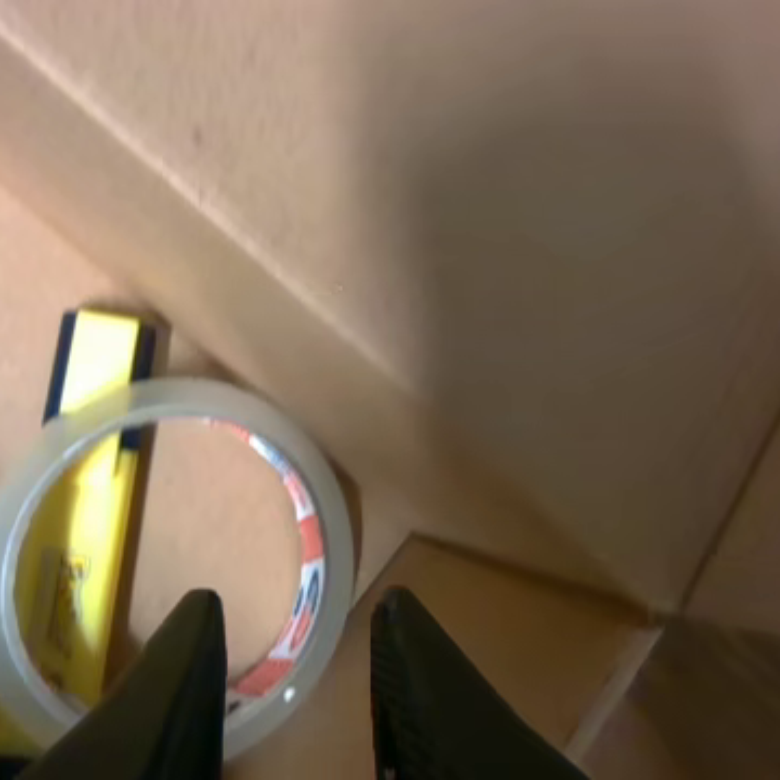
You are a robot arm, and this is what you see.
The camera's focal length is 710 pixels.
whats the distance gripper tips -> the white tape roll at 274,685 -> 9.5 cm
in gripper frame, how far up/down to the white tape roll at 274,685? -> down: 7.3 cm
